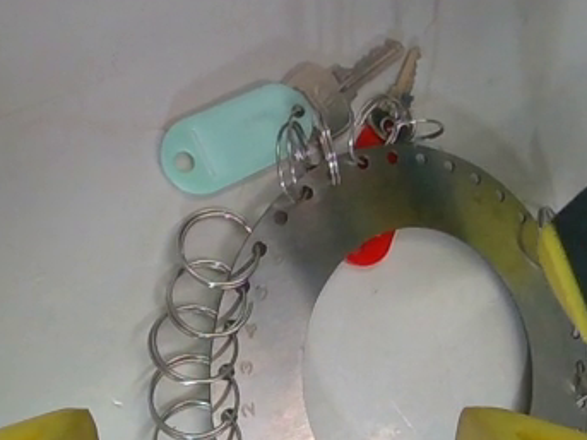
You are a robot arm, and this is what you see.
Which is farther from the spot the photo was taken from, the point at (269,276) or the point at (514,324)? The point at (514,324).
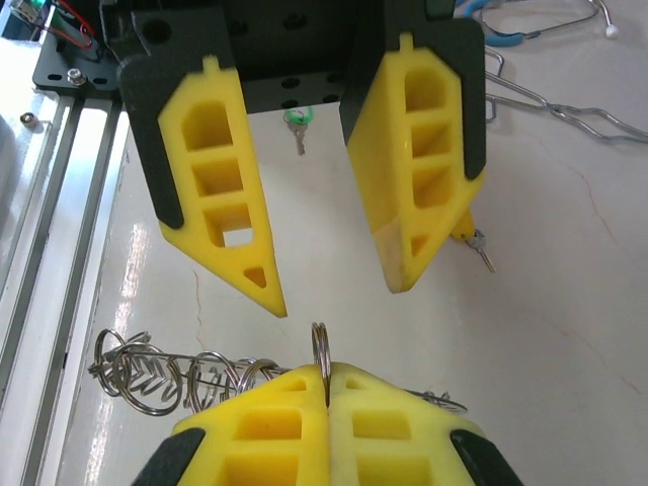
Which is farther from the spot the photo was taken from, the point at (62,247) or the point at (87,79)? The point at (87,79).
